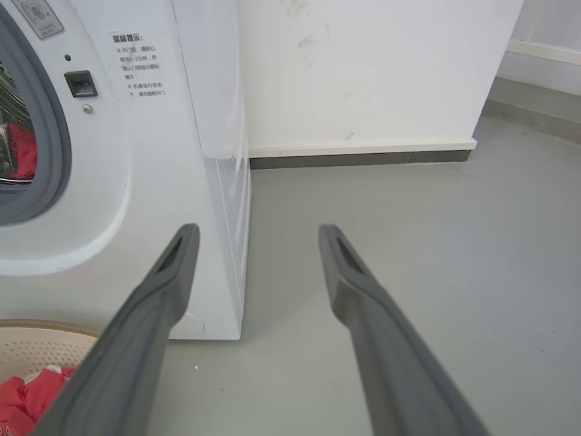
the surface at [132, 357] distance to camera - 6.1cm
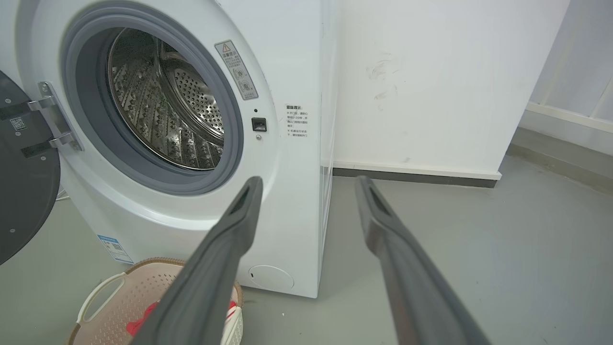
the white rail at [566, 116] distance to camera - 111.6cm
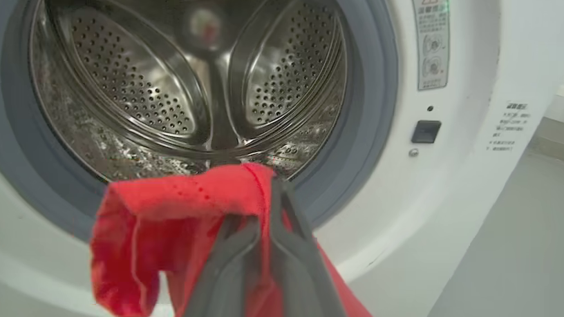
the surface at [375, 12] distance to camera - 24.4cm
